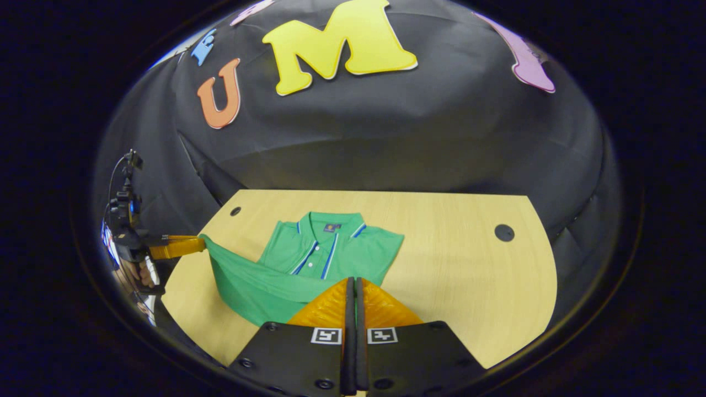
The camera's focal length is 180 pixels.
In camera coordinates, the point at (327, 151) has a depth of 456 mm.
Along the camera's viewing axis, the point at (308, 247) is 388 mm out.
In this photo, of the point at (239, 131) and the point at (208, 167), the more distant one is the point at (208, 167).
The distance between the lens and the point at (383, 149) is 406 mm.
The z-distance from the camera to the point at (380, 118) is 346 mm.
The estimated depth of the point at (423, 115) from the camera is 311 mm.
